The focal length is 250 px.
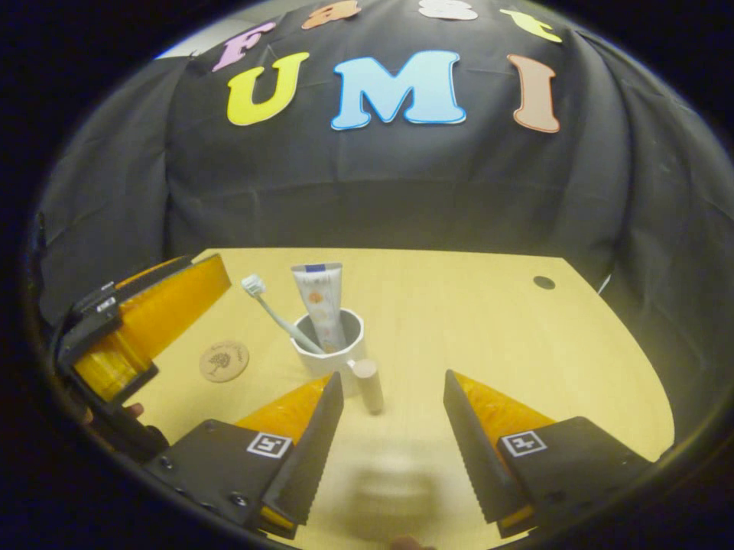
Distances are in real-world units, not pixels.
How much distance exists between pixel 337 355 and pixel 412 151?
21.63 inches

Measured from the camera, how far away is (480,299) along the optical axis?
41.1 cm

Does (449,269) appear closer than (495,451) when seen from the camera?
No

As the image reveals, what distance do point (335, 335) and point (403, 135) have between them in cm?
54.6

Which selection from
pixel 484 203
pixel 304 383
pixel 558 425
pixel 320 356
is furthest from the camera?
pixel 484 203

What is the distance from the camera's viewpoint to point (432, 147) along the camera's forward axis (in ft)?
1.67

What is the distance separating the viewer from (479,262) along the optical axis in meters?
0.54

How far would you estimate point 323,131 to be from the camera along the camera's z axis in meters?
0.56

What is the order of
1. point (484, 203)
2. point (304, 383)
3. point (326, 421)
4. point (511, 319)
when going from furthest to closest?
1. point (484, 203)
2. point (511, 319)
3. point (304, 383)
4. point (326, 421)

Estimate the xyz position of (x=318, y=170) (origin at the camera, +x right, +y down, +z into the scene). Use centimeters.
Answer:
(-14.1, -32.6, 61.6)

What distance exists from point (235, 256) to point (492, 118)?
83.6 centimetres

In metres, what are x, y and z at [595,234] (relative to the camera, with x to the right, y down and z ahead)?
(0.636, -0.142, 0.457)

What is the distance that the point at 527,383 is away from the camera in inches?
9.18

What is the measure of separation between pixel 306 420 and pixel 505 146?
0.66 m

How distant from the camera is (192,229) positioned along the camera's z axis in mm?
846

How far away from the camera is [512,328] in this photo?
329 millimetres

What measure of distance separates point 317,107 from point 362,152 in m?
0.22

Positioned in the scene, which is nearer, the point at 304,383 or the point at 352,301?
the point at 304,383

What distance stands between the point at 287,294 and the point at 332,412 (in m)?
0.39

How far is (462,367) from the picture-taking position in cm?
28.1

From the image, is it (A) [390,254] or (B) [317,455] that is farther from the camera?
(A) [390,254]

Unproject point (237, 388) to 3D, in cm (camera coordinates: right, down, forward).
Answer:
(-18.5, 17.3, 27.0)

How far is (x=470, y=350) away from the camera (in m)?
0.31
